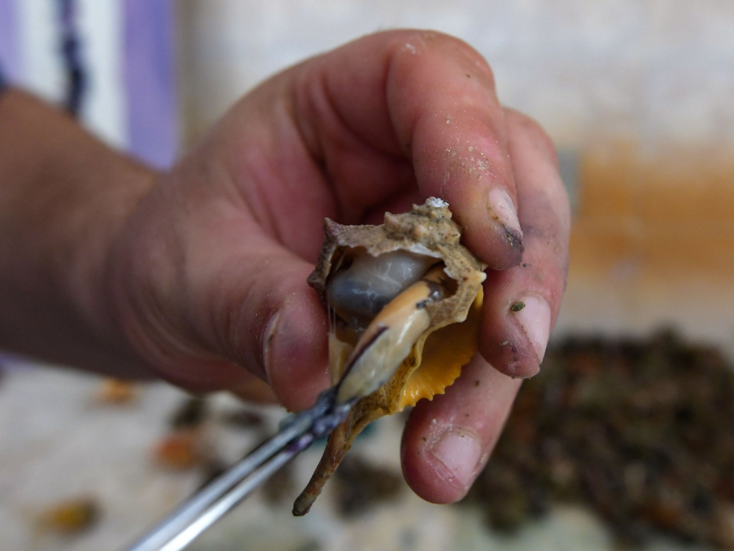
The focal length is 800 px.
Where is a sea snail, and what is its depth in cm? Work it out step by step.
Position in the image: (394, 317)
Endpoints: (302, 514), (433, 197)
Size in the image = sqrt((433 - 302)^2 + (514 - 197)^2) = 343 px
Physical size ≈ 6.7 cm
Distance = focal length * physical size / size in the image = 800 * 6.7 / 343 = 15.6 cm
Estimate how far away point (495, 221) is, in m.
0.162
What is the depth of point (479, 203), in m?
0.165
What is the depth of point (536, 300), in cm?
17.4
